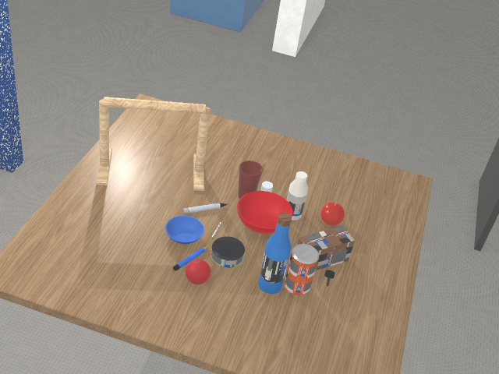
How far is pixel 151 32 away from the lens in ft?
14.526

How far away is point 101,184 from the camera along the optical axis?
191.3 cm

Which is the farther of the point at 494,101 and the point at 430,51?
the point at 430,51

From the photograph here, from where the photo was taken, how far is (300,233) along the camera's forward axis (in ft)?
6.145

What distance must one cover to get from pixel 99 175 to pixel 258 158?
48.6 centimetres

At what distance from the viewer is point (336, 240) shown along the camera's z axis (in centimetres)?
175.6

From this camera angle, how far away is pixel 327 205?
1.886 meters

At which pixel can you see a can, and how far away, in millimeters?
(228, 252), 1733 millimeters

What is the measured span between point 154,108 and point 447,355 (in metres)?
1.614

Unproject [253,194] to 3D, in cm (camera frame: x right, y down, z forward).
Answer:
(1.0, 2.0, 189.8)

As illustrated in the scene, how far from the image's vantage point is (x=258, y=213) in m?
1.906

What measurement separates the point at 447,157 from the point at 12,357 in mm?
2462

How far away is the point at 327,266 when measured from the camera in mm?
1782

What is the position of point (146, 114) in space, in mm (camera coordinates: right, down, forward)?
(-332, -232, 2207)

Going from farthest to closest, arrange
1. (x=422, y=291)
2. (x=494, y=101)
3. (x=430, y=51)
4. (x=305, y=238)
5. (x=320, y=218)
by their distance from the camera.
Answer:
1. (x=430, y=51)
2. (x=494, y=101)
3. (x=422, y=291)
4. (x=320, y=218)
5. (x=305, y=238)

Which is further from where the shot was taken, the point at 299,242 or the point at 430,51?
the point at 430,51

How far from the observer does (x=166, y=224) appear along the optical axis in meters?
1.789

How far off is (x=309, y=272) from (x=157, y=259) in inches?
15.23
